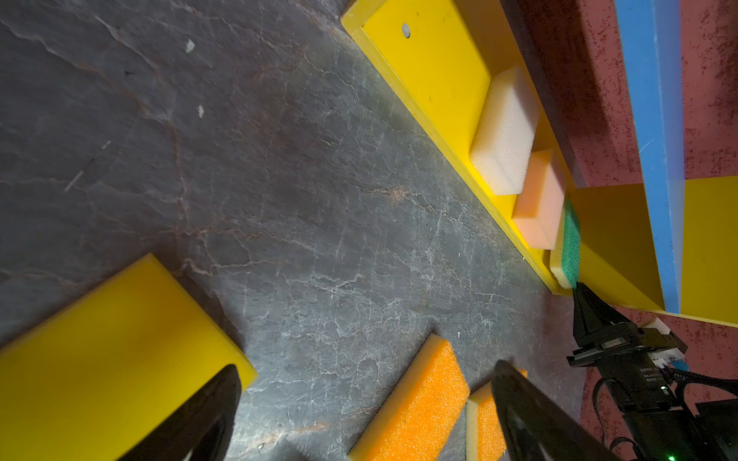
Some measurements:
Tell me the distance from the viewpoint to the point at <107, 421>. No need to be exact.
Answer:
about 9cm
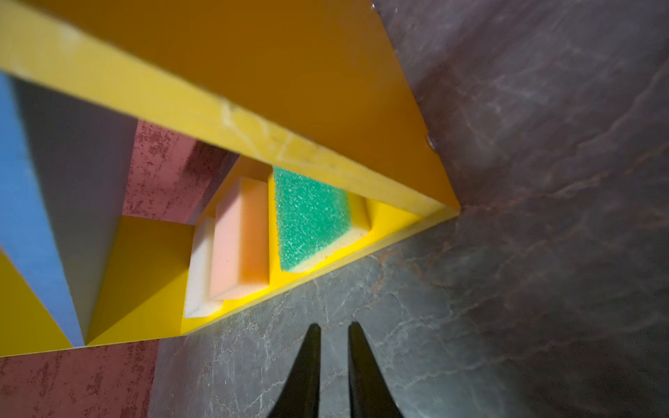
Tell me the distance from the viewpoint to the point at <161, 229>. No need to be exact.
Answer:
about 46cm
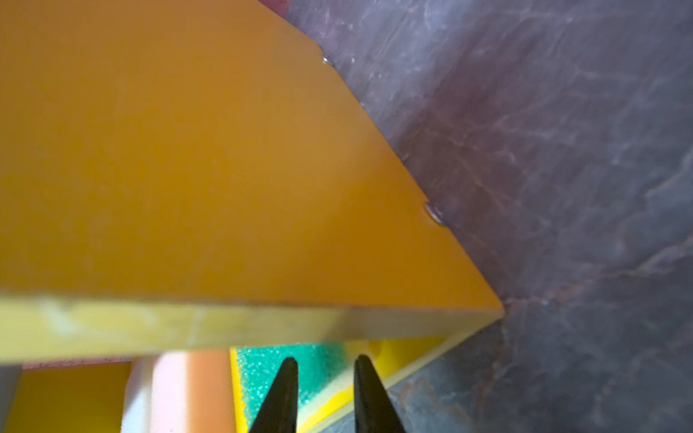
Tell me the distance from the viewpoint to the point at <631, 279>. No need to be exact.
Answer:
about 8cm
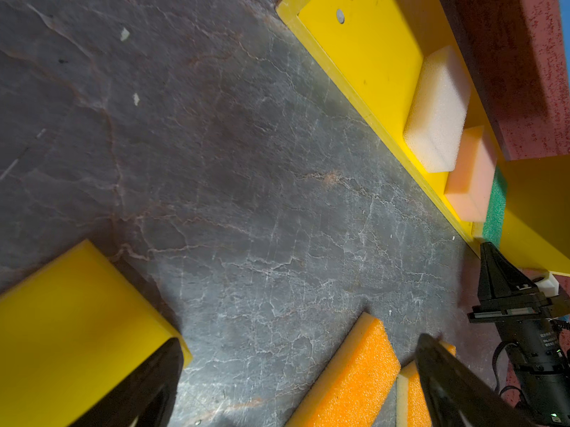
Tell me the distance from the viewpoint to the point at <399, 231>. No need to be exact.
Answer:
about 27cm
